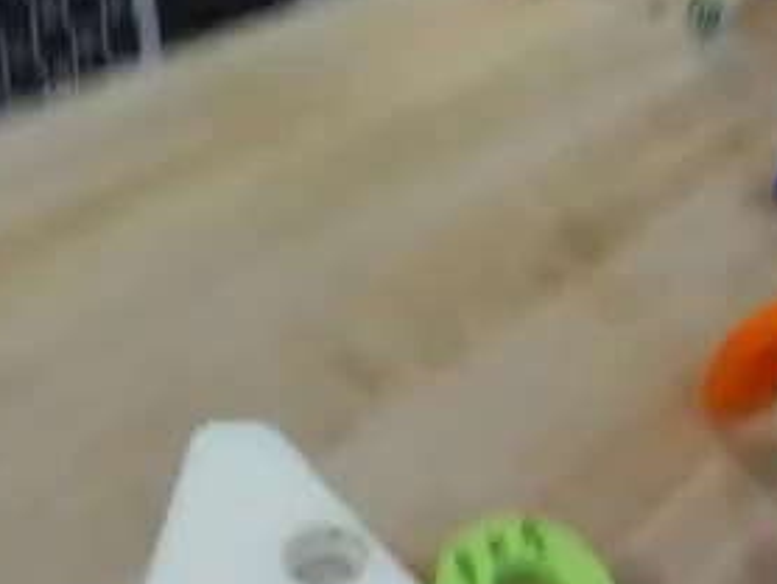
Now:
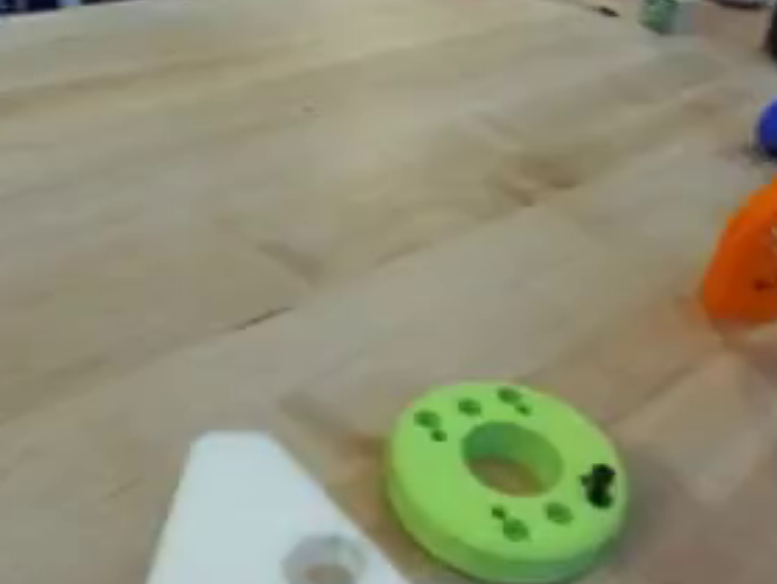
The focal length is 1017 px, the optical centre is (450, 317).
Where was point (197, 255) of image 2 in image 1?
[276, 372]
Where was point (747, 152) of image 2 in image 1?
[769, 200]
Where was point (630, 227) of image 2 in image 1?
[650, 306]
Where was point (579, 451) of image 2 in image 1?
[583, 583]
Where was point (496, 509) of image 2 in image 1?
out of view
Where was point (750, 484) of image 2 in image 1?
out of view
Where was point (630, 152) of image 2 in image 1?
[659, 208]
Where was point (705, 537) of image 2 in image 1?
out of view
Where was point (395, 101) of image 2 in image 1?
[445, 161]
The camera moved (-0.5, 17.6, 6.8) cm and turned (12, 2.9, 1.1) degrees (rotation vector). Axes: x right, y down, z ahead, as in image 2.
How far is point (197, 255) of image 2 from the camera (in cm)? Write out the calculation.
Same point in image 1: (276, 372)
Lens distortion: small
Without the rotation = (276, 372) rotated by (-12, -2.9, -1.1) degrees = (219, 597)
Disparity in y = 597 − 255 = 342 px
Pixels from centre = 597 − 317 = 280 px
Depth = (focal length × move down − pixels from centre × move ahead) ÷ disparity = (1017 × 17.6 − 280 × 6.8) ÷ 342 = (17899.2 − 1904) ÷ 342 = 15995.2 ÷ 342 = 46.8 cm
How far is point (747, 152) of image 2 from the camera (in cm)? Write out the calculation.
Same point in image 1: (769, 200)
Lens distortion: small
Without the rotation = (769, 200) rotated by (-12, -2.9, -1.1) degrees = (712, 408)
Disparity in y = 408 − 152 = 256 px
Pixels from centre = 408 − 317 = 91 px
Depth = (focal length × move down − pixels from centre × move ahead) ÷ disparity = (1017 × 17.6 − 91 × 6.8) ÷ 256 = (17899.2 − 618.8) ÷ 256 = 17280.4 ÷ 256 = 67.5 cm
